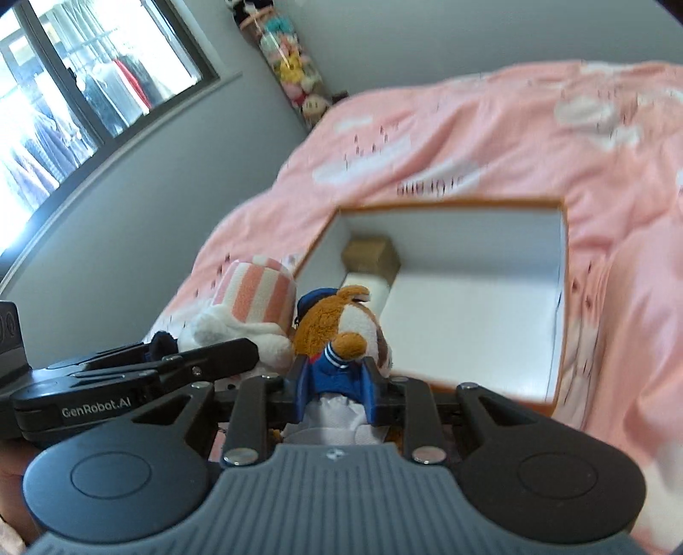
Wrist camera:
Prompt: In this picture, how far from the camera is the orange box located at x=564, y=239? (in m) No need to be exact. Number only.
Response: 0.25

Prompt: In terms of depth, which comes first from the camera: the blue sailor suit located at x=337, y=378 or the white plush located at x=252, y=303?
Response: blue sailor suit

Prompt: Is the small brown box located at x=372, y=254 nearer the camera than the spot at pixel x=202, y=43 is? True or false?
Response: True

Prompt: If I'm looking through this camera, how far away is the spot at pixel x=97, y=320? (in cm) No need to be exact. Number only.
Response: 110

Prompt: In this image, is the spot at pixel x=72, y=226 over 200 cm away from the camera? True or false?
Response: False

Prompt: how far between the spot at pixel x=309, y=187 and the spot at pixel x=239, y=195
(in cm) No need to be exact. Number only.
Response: 112

